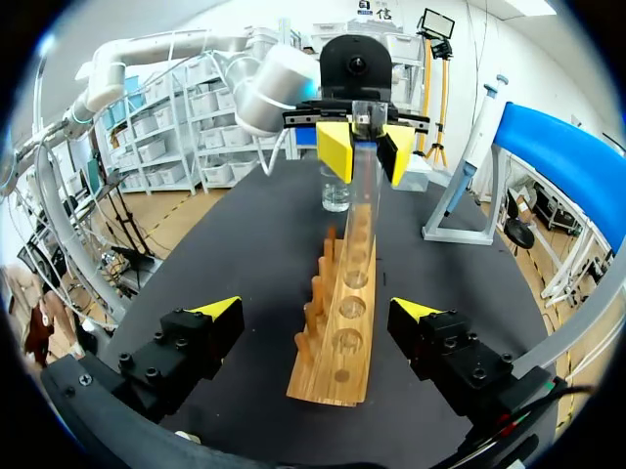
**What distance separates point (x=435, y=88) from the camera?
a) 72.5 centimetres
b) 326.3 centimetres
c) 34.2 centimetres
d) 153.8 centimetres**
d)

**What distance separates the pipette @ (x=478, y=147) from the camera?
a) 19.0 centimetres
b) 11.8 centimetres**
a)

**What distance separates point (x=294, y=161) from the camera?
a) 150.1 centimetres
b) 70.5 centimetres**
b)

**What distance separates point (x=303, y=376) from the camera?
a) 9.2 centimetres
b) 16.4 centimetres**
b)

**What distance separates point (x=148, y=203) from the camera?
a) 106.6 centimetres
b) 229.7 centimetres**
b)

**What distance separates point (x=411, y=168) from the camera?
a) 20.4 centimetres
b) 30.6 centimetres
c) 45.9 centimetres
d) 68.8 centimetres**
c)

